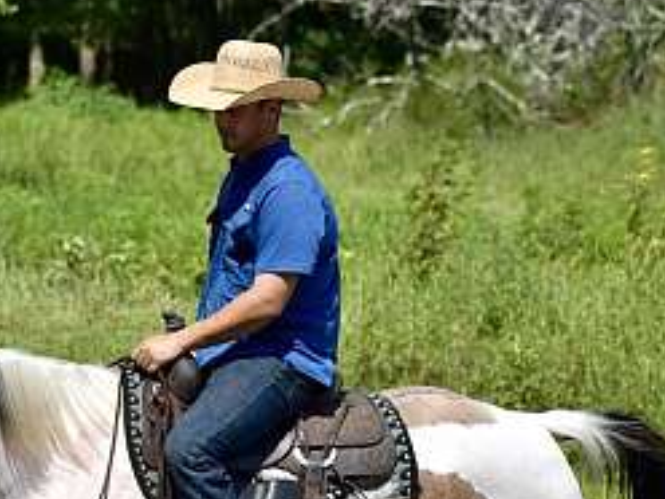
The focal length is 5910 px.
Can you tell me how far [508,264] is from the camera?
36627 millimetres

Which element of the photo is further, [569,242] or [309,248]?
[569,242]

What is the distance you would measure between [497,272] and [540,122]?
22.0 metres

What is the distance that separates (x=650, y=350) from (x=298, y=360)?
15.2 m

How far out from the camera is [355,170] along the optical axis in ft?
180

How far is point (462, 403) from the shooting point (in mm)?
20224

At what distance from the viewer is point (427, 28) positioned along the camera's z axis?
68.4 m

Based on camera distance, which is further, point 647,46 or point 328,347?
point 647,46

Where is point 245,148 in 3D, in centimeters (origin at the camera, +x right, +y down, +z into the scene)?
(-28, -32, 1890)

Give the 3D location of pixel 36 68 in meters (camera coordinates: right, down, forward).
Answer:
(-3.77, -2.31, 75.32)

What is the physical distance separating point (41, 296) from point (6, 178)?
13429 mm

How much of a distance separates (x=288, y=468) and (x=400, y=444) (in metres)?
0.47

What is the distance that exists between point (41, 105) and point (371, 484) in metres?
49.2

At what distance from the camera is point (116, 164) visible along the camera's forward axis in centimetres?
5525

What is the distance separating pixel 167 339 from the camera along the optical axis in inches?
734

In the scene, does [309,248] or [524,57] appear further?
[524,57]

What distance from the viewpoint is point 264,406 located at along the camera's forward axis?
1878cm

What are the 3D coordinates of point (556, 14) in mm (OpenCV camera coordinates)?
(2272, -2381, 60080)

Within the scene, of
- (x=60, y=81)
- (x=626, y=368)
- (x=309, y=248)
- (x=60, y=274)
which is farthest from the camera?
(x=60, y=81)

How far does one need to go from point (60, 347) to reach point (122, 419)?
16903mm

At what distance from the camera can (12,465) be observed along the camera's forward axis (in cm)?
1854

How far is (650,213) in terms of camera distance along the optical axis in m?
41.9

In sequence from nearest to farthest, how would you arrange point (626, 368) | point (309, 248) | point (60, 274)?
point (309, 248)
point (626, 368)
point (60, 274)
